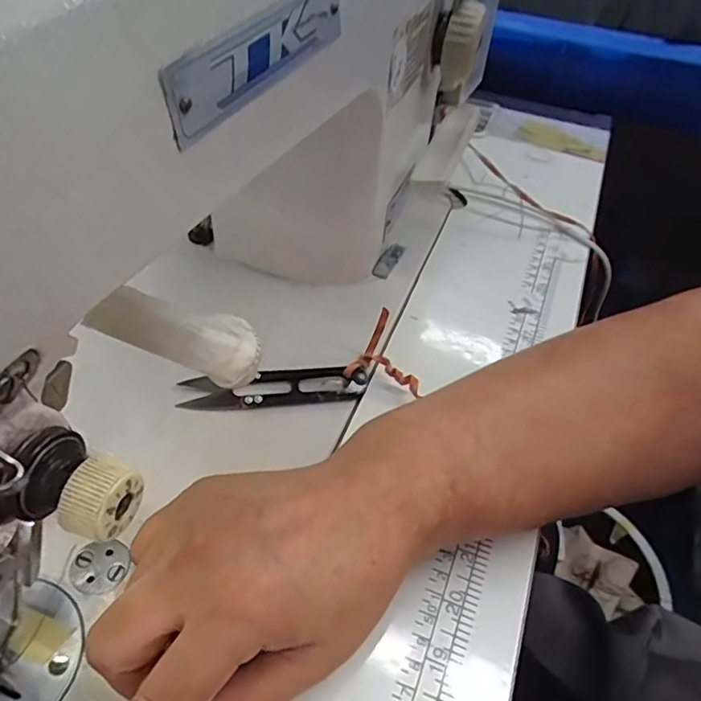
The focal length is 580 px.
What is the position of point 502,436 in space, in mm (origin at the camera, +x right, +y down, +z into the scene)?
(66, 37, 251)

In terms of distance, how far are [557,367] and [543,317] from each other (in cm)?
10.3

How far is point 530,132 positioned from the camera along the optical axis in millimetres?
554

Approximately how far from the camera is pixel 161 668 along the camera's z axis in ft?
0.627

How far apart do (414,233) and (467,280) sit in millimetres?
58

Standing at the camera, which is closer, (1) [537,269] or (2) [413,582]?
(2) [413,582]

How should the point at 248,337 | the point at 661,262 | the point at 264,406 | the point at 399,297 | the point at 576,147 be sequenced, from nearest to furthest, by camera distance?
1. the point at 248,337
2. the point at 264,406
3. the point at 399,297
4. the point at 576,147
5. the point at 661,262

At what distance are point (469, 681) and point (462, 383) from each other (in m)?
0.130

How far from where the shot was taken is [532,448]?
249mm

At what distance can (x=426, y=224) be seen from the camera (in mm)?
445

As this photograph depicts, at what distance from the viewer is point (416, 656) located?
0.782ft

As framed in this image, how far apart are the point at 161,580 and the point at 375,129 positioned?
236 mm

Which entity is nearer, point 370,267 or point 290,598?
point 290,598

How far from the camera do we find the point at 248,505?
0.225 m

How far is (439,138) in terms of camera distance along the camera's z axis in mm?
435

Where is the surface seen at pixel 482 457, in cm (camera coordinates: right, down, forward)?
(5.6, 4.5, 24.5)

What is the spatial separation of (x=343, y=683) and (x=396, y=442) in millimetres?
97

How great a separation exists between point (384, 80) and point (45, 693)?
309 millimetres

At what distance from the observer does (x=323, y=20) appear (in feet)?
0.682

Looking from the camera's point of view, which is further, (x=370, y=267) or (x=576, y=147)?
(x=576, y=147)

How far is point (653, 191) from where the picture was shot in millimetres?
760

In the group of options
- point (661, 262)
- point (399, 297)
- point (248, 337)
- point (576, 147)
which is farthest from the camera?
point (661, 262)

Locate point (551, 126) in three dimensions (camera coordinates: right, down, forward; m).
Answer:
(0.195, -0.218, 0.567)
